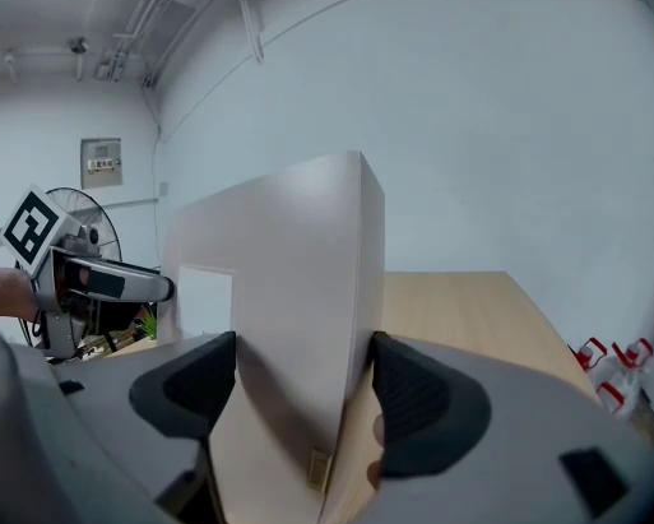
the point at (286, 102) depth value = 76.3 centimetres
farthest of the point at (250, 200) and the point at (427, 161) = the point at (427, 161)
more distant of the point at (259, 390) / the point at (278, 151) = the point at (278, 151)
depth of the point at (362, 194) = 7.6 centimetres
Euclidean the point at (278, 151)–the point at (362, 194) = 99.9 centimetres
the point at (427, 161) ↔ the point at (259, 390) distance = 79.7 centimetres
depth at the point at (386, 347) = 7.8 centimetres
